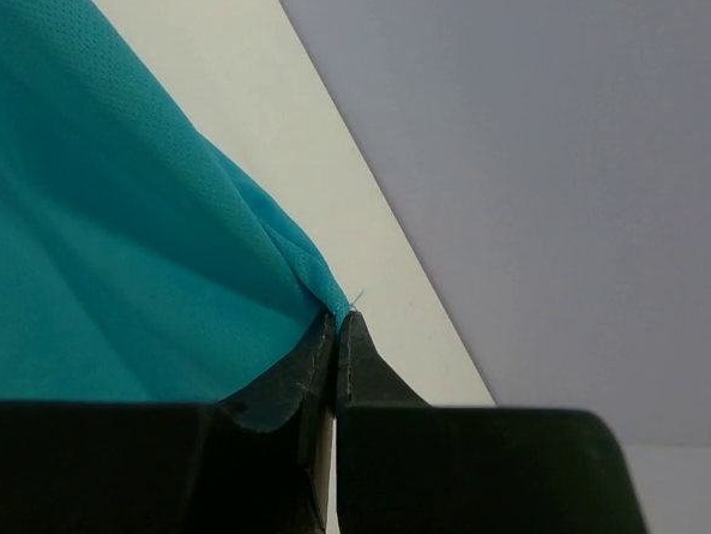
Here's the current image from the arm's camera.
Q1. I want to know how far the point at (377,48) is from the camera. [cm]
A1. Around 35.1cm.

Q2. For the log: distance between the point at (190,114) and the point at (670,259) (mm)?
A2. Around 332mm.

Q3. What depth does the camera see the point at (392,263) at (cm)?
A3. Around 40.2cm.

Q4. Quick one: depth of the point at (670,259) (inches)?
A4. Around 12.5in.

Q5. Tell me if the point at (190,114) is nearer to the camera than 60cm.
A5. Yep.

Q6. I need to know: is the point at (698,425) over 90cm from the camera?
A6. Nope.

